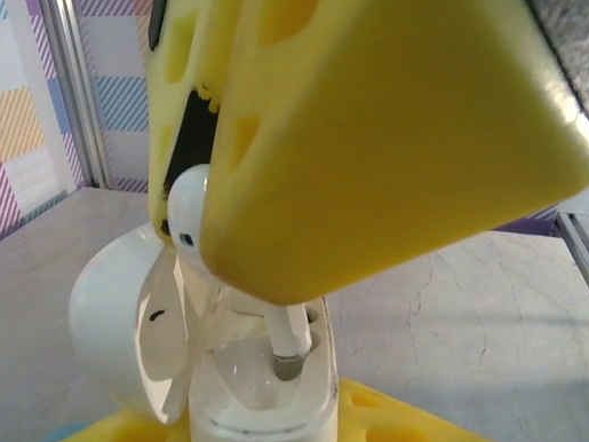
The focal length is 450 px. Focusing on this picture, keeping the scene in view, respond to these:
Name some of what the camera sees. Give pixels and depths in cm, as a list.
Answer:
- open case [262, 419]: 5.1 cm
- white earbud [191, 208]: 5.2 cm

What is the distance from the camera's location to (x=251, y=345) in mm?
65

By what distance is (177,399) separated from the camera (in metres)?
0.059

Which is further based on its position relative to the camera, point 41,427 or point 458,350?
point 458,350

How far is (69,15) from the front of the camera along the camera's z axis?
663mm

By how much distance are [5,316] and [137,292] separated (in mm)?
482

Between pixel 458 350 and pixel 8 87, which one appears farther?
pixel 8 87

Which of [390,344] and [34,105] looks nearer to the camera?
[390,344]

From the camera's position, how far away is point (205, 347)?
0.210 ft

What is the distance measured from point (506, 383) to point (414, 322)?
9.4 centimetres

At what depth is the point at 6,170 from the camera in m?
0.612

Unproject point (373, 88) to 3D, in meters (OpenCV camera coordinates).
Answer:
(0.006, -0.010, 0.035)

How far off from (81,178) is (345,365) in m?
0.602

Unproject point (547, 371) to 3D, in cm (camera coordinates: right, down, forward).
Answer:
(21.2, 12.7, 38.3)

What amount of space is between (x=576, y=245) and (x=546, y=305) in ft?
0.487

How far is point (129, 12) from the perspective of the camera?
2.155ft

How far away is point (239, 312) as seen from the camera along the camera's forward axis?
0.240 feet

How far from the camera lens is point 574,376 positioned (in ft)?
1.243
